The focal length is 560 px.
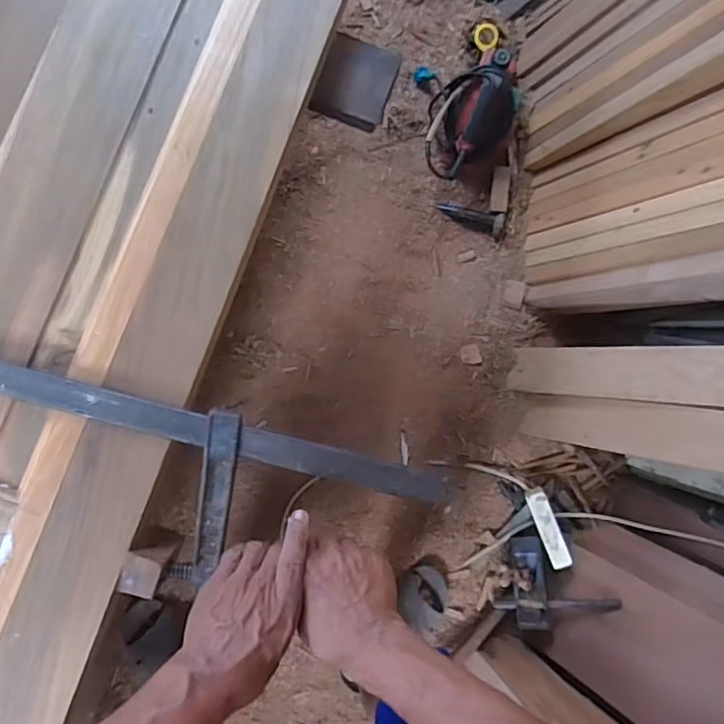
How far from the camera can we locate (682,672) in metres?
1.010

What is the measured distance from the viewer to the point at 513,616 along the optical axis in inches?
45.99

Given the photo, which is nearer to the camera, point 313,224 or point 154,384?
point 154,384

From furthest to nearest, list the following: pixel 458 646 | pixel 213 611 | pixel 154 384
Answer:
pixel 458 646
pixel 154 384
pixel 213 611

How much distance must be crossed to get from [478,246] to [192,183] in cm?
81.6

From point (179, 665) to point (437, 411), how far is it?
822 mm

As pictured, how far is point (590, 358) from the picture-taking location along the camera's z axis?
40.15 inches

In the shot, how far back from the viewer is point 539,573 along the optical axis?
3.733ft

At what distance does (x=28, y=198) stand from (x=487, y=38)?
1080 mm

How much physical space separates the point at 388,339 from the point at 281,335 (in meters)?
0.231

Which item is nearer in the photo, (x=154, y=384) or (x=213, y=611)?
(x=213, y=611)

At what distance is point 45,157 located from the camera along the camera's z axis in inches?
21.68

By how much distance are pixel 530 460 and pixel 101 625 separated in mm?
926

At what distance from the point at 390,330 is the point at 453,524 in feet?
1.408

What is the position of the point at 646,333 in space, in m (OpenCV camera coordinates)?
(0.641, -0.065, 1.270)

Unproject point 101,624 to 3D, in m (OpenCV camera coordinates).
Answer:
(-0.230, 0.232, 0.498)

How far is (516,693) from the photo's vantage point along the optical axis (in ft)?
3.286

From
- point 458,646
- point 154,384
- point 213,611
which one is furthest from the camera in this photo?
point 458,646

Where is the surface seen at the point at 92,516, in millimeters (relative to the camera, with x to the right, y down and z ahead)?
(-240, 138, 504)

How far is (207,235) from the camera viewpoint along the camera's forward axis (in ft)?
1.785

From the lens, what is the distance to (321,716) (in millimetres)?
1153

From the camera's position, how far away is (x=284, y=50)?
0.572 meters

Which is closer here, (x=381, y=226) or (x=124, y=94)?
(x=124, y=94)
